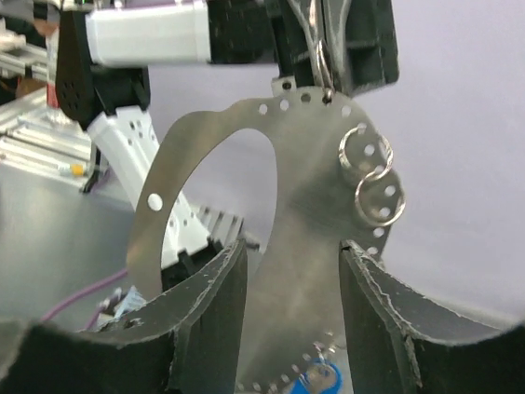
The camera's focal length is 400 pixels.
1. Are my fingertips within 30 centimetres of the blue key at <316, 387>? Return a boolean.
true
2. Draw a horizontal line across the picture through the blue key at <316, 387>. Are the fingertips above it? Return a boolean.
true
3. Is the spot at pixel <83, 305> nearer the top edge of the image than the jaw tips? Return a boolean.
false
